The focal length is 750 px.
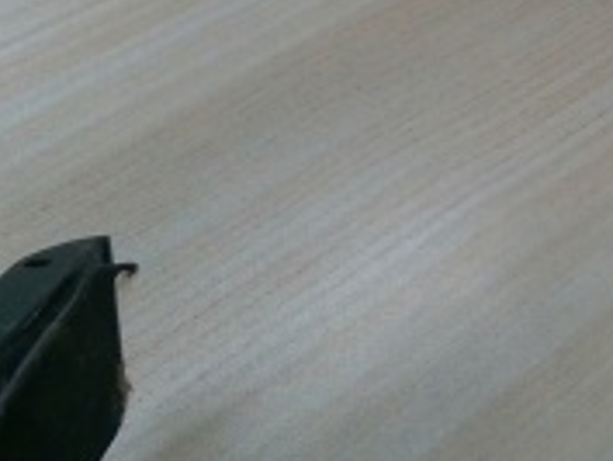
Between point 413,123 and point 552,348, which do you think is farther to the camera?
point 413,123

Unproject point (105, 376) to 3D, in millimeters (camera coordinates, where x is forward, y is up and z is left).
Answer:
(93, -18, 24)

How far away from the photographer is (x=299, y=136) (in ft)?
0.492

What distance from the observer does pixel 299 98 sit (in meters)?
0.154

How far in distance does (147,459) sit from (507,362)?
6.2 cm

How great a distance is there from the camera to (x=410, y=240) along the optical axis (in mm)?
140

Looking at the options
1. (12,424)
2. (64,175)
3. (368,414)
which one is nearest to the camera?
(12,424)

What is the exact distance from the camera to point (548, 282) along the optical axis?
0.136 m

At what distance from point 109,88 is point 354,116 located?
50mm

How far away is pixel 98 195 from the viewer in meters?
0.143

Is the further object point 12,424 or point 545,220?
point 545,220

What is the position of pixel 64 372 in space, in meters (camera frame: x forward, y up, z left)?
(0.081, -0.015, 0.026)

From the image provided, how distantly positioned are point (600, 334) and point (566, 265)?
0.014m

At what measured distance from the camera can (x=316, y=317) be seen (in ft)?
0.436

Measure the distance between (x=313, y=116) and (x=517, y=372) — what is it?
6.4 cm

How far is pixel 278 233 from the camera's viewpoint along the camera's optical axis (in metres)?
0.140

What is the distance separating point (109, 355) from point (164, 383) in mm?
34

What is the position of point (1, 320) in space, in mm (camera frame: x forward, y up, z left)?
(76, -9, 30)

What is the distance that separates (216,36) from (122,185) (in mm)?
40

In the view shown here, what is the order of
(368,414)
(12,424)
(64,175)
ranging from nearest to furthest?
(12,424) < (368,414) < (64,175)

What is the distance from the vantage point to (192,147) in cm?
14.9

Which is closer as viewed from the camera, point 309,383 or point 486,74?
point 309,383

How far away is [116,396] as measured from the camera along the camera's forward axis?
0.338 feet
